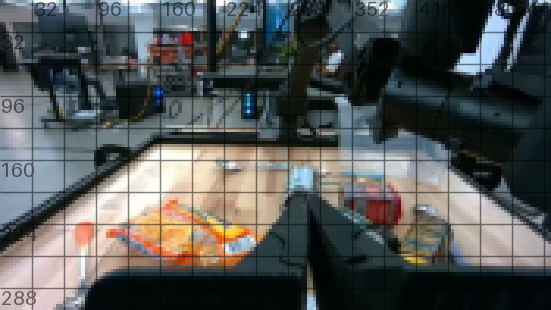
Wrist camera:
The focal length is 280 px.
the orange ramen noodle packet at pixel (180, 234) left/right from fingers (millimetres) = left by 125
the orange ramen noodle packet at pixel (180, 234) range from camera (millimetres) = 327
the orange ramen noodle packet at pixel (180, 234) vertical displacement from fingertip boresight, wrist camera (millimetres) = down by 141
